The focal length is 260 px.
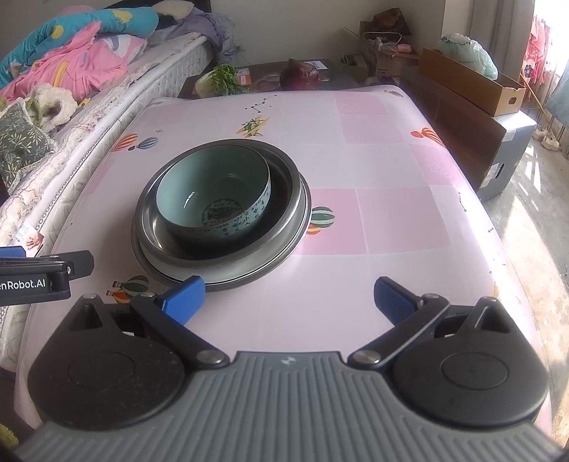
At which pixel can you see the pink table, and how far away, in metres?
[391, 220], 0.293 metres

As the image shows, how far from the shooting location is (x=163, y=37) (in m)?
1.090

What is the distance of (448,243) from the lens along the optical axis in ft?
0.860

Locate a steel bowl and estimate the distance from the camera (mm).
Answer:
(285, 185), 261 mm

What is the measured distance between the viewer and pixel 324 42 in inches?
62.40

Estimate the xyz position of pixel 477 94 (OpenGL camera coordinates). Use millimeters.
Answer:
(654, 425, -679)

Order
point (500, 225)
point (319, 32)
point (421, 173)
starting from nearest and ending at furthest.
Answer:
1. point (421, 173)
2. point (500, 225)
3. point (319, 32)

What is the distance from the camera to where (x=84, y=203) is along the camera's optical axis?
1.129 feet

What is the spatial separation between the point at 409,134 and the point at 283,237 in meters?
0.324

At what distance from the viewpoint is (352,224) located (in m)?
0.295

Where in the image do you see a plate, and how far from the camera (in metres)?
(228, 279), 0.213 metres

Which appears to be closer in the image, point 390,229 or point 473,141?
point 390,229

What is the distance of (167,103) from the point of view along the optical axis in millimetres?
598

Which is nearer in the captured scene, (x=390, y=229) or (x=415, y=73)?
(x=390, y=229)

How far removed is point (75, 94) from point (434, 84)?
1277 millimetres

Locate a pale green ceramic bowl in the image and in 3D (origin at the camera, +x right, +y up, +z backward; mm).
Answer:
(213, 199), at (-85, 20, -298)

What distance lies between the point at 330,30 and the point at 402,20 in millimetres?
511

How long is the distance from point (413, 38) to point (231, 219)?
68.69 inches

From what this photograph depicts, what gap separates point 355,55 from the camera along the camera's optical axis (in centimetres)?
154.4

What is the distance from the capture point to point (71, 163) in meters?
0.425

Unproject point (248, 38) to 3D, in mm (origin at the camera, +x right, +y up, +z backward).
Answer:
(-278, 1259, -1560)
